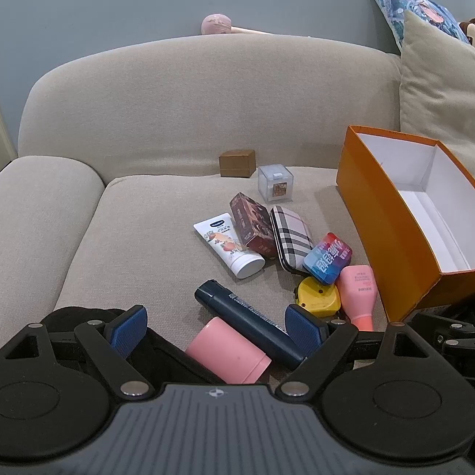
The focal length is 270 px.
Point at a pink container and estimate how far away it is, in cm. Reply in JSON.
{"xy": [219, 348], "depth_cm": 23.1}
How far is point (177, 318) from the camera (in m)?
0.312
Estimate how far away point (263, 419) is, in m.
0.049
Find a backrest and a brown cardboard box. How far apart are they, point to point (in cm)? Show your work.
Backrest: at (158, 107), depth ≈ 50.8 cm
Brown cardboard box: at (233, 162), depth ≈ 49.4 cm
Difference in the image plane ≈ 19.7 cm
Depth difference = 50.8 − 49.4 = 1.4 cm
Straight-line distance = √(difference in the image plane² + depth difference²) = √(19.7² + 1.4²) = 19.7 cm
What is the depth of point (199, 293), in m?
0.280
